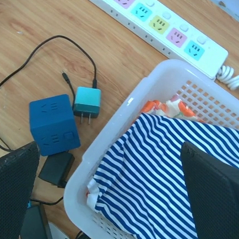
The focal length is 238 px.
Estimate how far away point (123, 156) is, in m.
0.327
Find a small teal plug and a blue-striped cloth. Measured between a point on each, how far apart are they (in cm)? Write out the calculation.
Small teal plug: at (87, 101), depth: about 38.6 cm
Blue-striped cloth: at (174, 168), depth: about 35.8 cm
Gap in the image plane: about 16.9 cm
Depth gap = 38.6 - 35.8 = 2.8 cm
Total distance = sqrt(gap in the image plane^2 + depth gap^2) = sqrt(16.9^2 + 2.8^2) = 17.1 cm
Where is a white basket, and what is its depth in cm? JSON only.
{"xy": [146, 87], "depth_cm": 32.6}
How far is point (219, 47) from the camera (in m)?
0.466
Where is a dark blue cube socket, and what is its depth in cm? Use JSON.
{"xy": [53, 124], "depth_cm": 31.0}
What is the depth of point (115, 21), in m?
0.474
